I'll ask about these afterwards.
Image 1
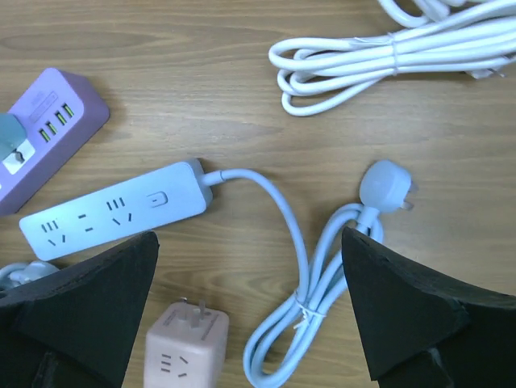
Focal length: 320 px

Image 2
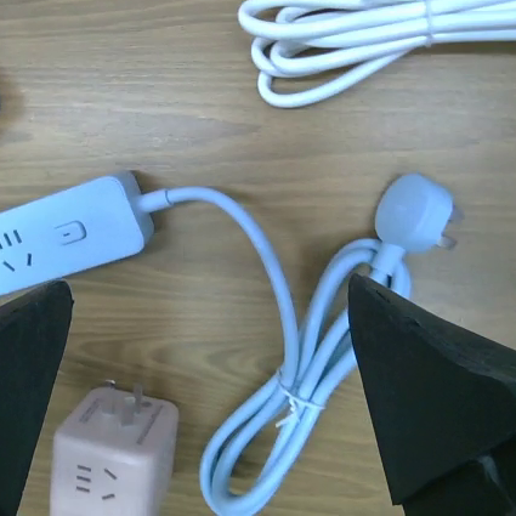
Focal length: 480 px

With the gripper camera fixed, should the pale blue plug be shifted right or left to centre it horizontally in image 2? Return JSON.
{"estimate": "left"}
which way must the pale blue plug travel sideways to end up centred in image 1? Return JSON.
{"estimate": "left"}
